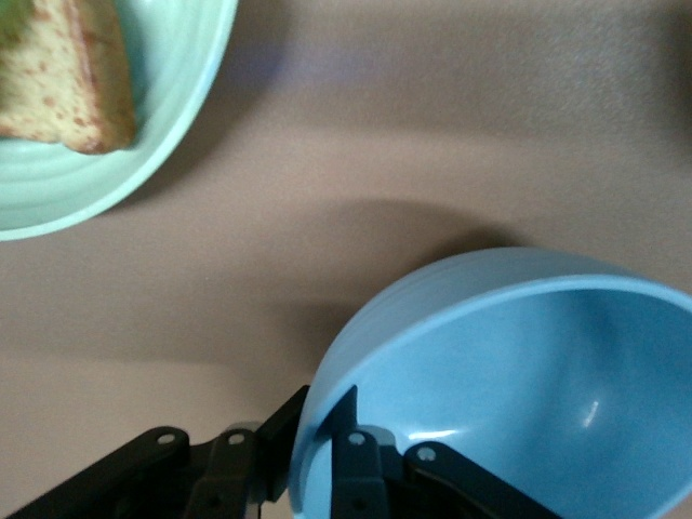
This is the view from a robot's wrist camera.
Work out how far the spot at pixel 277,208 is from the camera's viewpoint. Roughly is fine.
About 0.15 m.
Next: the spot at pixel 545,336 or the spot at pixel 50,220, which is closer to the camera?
The spot at pixel 50,220.
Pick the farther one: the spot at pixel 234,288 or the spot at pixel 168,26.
The spot at pixel 234,288.
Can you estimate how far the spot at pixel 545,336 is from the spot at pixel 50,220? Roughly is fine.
About 0.18 m.
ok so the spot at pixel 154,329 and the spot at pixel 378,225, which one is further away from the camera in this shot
The spot at pixel 154,329.
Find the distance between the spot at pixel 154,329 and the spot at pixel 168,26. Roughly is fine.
About 0.12 m.
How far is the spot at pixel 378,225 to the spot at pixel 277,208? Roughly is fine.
About 0.04 m.
